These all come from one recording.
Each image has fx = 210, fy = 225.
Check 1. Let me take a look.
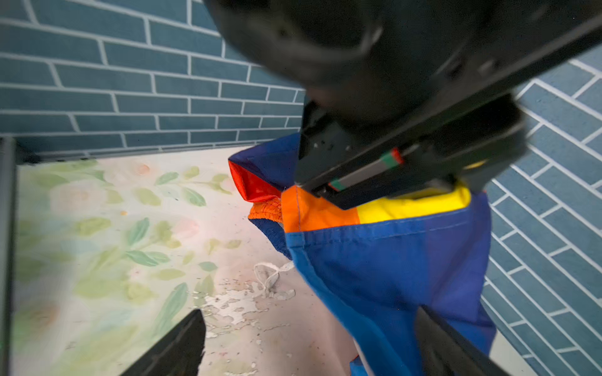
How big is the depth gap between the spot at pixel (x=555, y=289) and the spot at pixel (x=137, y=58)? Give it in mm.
approximately 63 mm
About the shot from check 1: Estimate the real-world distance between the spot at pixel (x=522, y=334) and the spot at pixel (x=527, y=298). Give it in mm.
approximately 88 mm
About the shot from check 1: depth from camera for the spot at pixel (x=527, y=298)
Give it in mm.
approximately 459 mm
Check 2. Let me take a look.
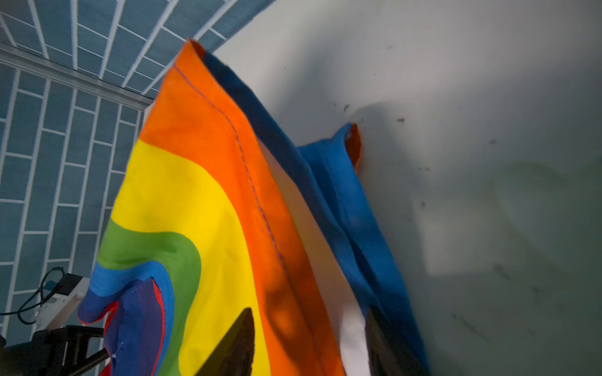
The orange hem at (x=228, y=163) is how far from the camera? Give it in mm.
approximately 96 mm
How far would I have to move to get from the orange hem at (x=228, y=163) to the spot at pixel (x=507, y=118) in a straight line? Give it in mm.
approximately 110 mm
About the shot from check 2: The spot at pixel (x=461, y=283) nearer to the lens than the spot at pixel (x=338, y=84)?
yes
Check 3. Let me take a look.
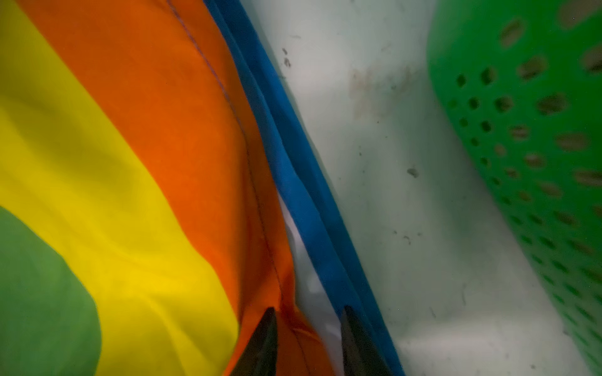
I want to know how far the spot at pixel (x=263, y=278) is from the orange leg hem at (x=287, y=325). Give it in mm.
approximately 24 mm
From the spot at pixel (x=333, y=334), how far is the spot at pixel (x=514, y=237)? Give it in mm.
approximately 91 mm
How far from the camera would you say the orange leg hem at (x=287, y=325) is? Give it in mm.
approximately 100 mm
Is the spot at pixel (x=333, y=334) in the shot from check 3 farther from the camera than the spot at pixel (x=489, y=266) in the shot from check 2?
yes
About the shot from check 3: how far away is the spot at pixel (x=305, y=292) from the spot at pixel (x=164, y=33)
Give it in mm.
approximately 114 mm
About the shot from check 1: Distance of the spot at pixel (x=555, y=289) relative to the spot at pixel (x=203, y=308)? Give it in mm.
approximately 660 mm
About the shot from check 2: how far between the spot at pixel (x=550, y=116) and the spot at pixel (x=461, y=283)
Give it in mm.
approximately 60 mm
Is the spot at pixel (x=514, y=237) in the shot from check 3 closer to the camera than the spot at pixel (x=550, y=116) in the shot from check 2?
no
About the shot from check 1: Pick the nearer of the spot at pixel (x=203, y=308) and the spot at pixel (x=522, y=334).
the spot at pixel (x=203, y=308)
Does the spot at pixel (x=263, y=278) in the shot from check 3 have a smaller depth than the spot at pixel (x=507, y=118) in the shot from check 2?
no
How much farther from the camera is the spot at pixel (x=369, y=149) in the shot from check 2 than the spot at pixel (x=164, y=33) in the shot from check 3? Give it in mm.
37 mm
